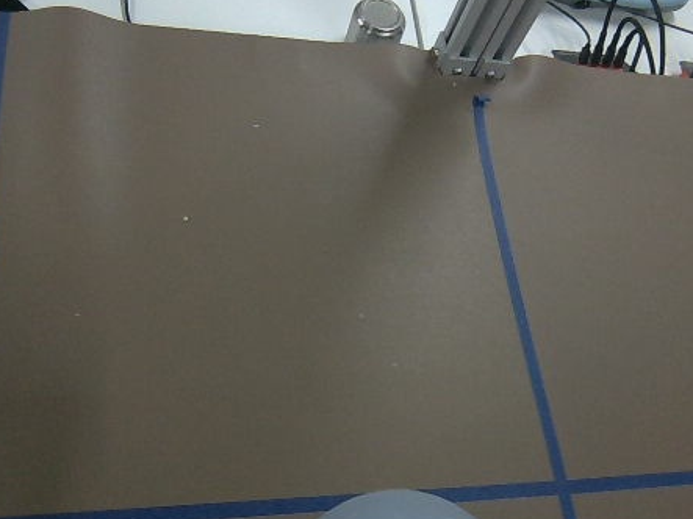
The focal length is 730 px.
Looking at this photo, what's the depth of point column 549, row 216 in centimetres? Round it.
61 centimetres
How far is point column 327, row 86 away from point column 146, row 105 in centimetres? Round it.
15 centimetres
Camera-wise, point column 581, row 474 or point column 327, row 86, which is closer?
Point column 581, row 474
With point column 150, row 332 as zero, what's the depth of point column 146, row 105 in centimetres? Round it.
8 centimetres
How far from the camera would you say point column 562, row 300 is in centimetres? Round it.
58 centimetres
Determine whether point column 621, row 193 is positioned at a distance of less than 100 centimetres from the camera. Reply YES or NO.
YES
